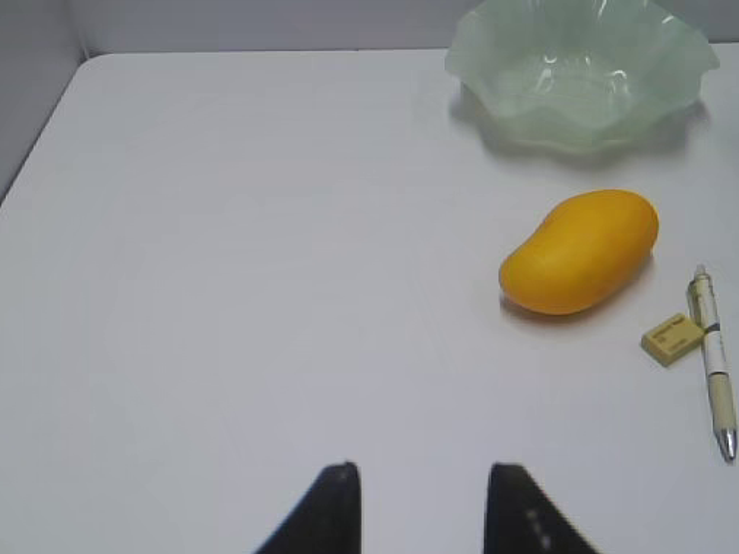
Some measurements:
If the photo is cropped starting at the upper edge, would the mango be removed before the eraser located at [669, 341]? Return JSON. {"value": "yes"}
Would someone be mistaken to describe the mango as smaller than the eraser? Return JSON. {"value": "yes"}
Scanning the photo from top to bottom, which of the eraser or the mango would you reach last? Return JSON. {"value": "the eraser"}
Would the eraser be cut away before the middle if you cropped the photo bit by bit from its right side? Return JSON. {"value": "yes"}
